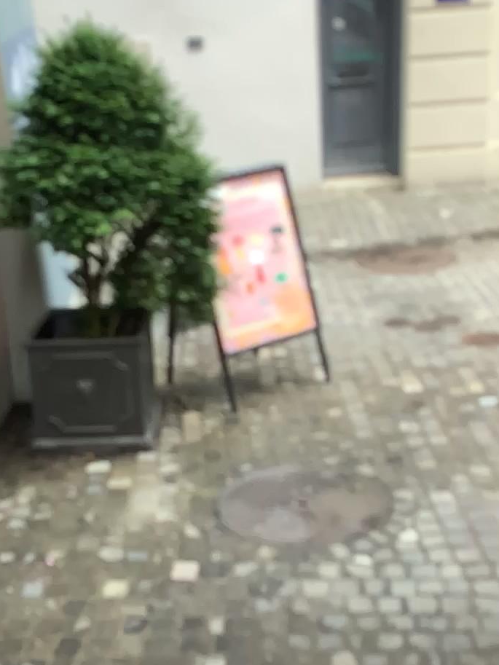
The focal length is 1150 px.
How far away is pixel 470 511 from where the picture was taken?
4530 millimetres

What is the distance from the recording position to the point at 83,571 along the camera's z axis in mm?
4262

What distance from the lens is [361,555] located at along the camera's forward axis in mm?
4257

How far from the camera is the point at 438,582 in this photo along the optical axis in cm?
406

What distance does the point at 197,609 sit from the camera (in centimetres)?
398

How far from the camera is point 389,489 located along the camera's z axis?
474 centimetres
